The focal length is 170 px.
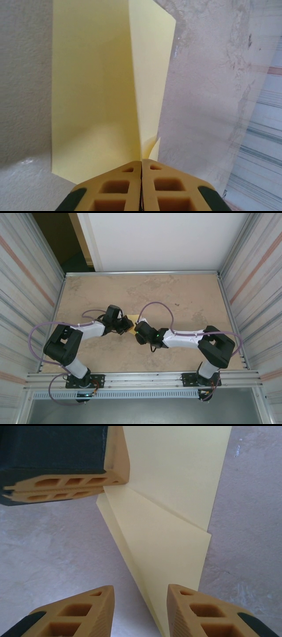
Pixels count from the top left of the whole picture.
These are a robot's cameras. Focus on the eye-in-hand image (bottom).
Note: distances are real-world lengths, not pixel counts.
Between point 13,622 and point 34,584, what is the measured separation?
3.3 centimetres

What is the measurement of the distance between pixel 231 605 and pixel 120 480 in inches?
3.13

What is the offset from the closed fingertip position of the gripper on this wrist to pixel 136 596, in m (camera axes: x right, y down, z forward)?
(-0.003, 0.018, 0.042)

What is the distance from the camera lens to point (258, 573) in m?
0.131

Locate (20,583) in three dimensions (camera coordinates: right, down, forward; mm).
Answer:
(-102, 46, 147)

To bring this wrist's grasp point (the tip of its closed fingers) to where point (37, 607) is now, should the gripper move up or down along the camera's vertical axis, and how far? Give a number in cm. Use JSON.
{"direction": "down", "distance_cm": 2.9}

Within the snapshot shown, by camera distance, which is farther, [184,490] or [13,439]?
[184,490]

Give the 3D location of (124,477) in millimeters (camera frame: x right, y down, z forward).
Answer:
(-9, -30, 97)

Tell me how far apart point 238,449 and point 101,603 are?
16.5 cm

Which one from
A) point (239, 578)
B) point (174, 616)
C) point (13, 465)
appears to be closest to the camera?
point (13, 465)

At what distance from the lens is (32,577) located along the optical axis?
0.483ft

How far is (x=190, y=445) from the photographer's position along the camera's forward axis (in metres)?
0.157

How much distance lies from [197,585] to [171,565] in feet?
0.081

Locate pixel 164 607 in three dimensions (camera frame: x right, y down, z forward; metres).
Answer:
(0.019, 0.059, 0.133)

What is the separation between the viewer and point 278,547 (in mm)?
133

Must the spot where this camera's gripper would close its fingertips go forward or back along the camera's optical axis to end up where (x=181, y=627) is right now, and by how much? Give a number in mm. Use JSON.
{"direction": "back", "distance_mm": 28}

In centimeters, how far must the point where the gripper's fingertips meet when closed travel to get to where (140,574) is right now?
4.6

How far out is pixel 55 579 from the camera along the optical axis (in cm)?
14.5

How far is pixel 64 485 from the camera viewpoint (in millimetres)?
75

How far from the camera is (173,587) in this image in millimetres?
86

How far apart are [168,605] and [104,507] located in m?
0.098

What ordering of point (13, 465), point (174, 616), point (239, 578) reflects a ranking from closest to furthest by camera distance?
1. point (13, 465)
2. point (174, 616)
3. point (239, 578)

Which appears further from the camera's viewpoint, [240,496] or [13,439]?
[240,496]

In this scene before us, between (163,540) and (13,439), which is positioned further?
(163,540)

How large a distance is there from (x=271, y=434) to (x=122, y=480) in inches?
5.81

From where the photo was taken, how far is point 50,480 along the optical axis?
0.070 metres

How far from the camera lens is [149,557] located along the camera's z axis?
14.1 cm
